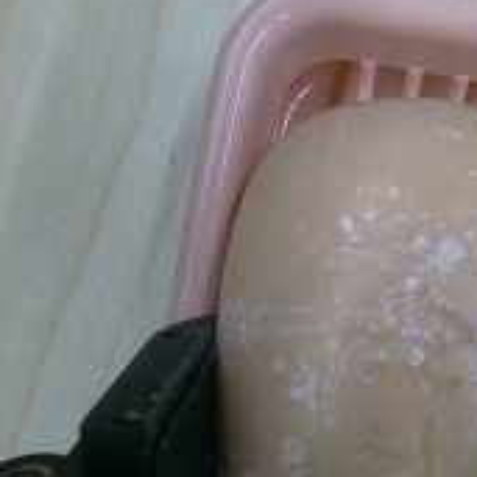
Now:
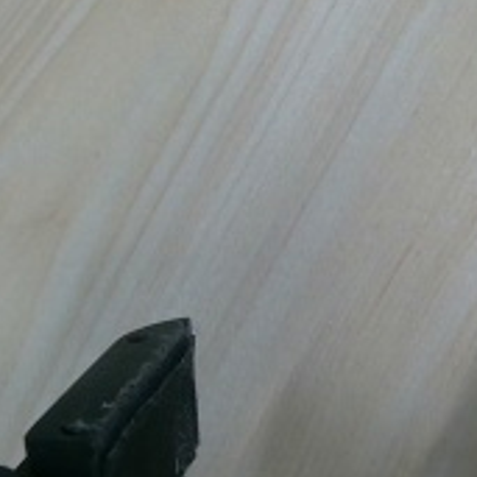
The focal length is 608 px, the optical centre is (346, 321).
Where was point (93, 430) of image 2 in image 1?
on the gripper
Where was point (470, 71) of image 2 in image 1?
out of view
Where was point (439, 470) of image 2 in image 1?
out of view
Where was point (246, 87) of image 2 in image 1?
out of view
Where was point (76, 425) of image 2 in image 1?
on the gripper
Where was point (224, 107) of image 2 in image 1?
out of view
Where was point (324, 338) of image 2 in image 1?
out of view
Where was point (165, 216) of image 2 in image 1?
out of view
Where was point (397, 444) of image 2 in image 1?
out of view
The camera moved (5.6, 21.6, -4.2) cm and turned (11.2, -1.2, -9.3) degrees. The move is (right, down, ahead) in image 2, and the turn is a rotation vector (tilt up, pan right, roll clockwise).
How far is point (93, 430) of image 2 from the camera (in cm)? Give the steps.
Match in image 1: it moves with the camera, so can't triangulate
Depth ~ 6.7 cm
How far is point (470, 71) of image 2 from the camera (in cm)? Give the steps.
Match in image 1: out of view, so can't triangulate
Depth ~ 14.3 cm
